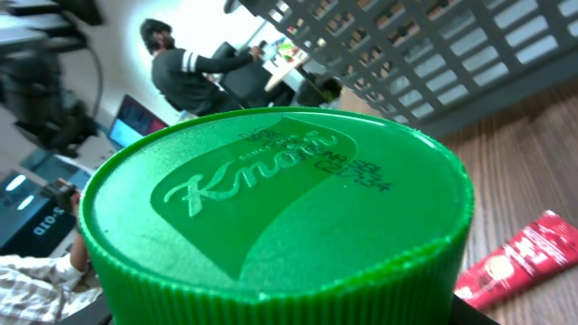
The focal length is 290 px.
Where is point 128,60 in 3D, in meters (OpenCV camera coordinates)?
(-1.485, -0.947, 2.739)

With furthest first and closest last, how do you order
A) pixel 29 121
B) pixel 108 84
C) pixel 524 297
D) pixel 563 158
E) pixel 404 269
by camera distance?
pixel 108 84 > pixel 29 121 > pixel 563 158 > pixel 524 297 > pixel 404 269

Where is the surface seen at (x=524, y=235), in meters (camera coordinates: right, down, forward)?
(0.172, 0.053, 0.210)

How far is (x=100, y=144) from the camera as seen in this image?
460 mm

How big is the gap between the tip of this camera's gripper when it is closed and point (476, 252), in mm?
216

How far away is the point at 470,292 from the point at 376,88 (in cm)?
20.6

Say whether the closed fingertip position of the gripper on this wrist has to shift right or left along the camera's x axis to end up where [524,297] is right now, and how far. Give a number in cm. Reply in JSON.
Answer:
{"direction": "right", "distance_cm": 16.1}

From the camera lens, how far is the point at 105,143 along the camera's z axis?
467mm

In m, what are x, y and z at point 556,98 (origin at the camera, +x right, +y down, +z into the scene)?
(0.252, -0.058, 0.270)

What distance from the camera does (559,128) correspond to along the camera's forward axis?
251mm

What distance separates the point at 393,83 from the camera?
1.006ft

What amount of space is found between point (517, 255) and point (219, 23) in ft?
8.950

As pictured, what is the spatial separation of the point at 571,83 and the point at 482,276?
20.4 cm

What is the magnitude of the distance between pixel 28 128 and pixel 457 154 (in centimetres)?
52.0

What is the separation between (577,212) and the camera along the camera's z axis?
0.205 m

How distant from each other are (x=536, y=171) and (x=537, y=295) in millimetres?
105

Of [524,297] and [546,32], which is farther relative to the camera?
[546,32]

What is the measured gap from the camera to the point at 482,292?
0.684 feet

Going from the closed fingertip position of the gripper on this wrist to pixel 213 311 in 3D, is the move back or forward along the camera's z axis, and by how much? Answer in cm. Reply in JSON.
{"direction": "back", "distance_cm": 5.1}

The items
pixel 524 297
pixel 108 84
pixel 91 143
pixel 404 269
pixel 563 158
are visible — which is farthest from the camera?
pixel 108 84

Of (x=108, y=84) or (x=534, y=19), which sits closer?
(x=534, y=19)

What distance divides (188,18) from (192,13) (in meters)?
0.057

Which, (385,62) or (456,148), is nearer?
(385,62)

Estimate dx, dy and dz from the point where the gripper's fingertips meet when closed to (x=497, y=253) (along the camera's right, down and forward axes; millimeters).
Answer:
(157, 34, 121)

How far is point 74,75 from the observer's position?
2.824m

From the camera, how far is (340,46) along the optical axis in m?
0.285

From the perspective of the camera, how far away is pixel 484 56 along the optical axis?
265 mm
